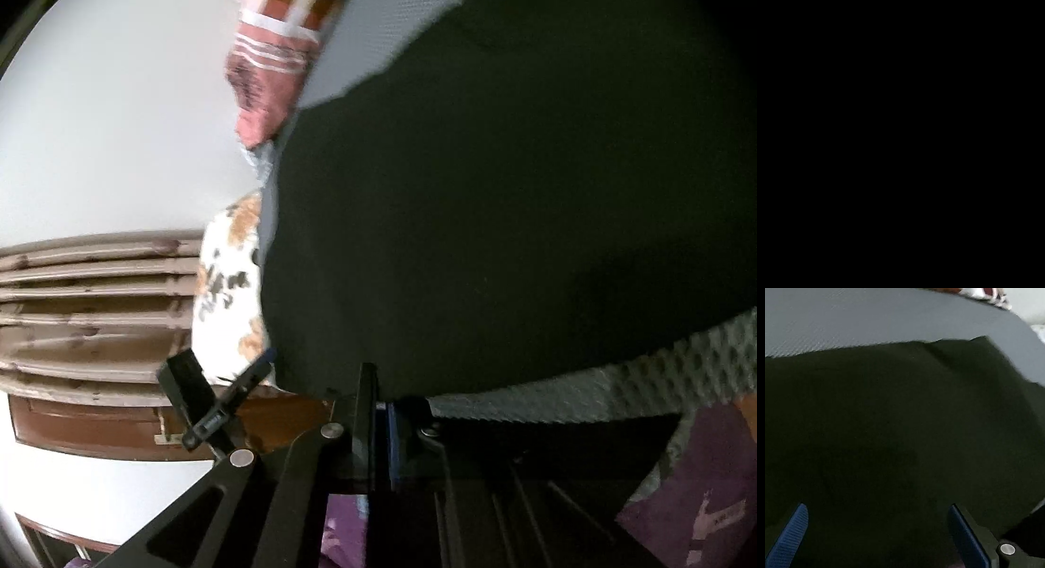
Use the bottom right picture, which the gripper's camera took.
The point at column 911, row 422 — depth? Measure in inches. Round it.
6 in
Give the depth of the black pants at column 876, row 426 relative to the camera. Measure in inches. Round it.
6 in
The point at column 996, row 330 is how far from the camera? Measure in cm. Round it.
47 cm
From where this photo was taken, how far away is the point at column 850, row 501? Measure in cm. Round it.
12 cm
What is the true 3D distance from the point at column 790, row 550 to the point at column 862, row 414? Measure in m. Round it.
0.10 m
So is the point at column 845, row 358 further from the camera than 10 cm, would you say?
Yes
